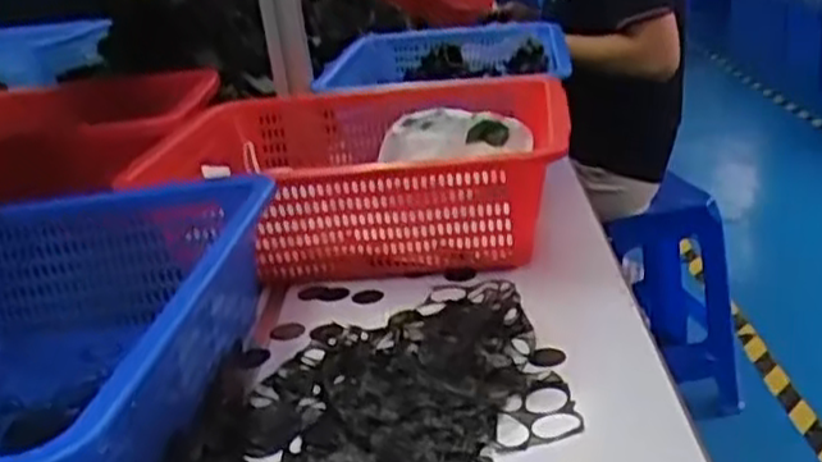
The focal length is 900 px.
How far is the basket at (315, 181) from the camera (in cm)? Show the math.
Endpoints: (114, 184), (568, 146)
Actual size ≈ 45.3 cm
Size in the image = sqrt((568 - 114)^2 + (184 - 146)^2) = 456 px
Depth = focal length * actual size / size in the image = 900 * 45.3 / 456 = 89.4 cm
